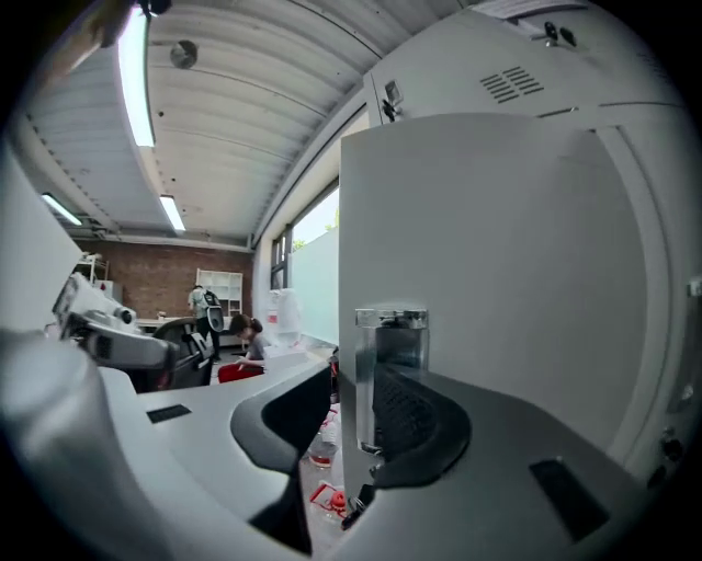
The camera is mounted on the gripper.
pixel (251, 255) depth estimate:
395 cm
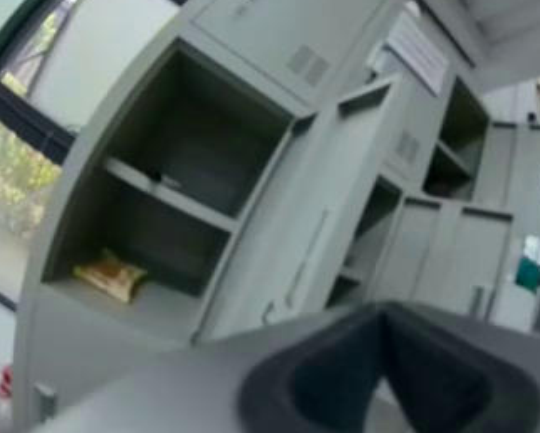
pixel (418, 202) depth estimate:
48 cm
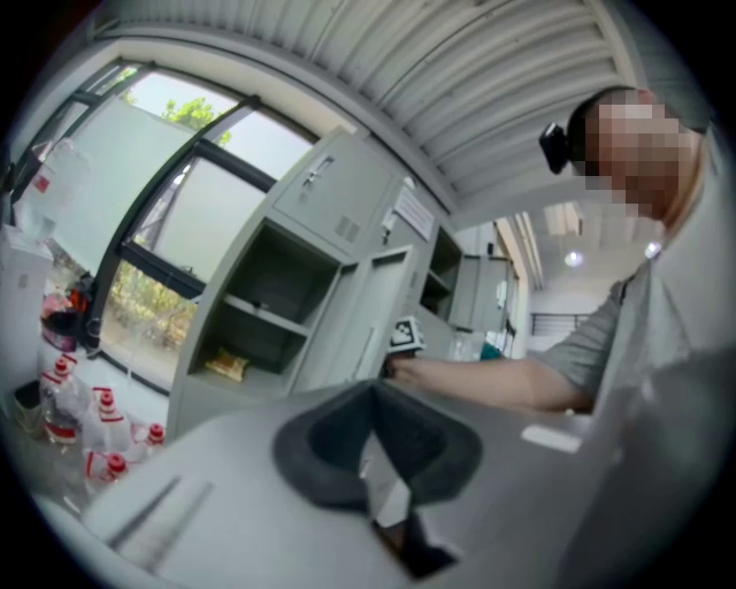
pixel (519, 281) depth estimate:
451 cm
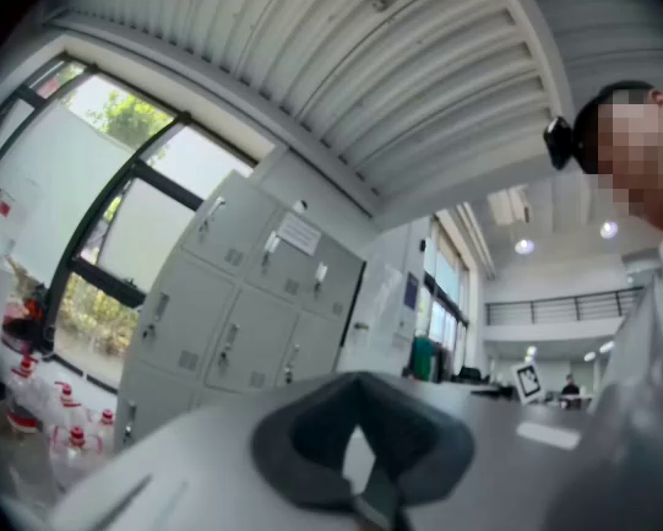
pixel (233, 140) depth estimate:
151 cm
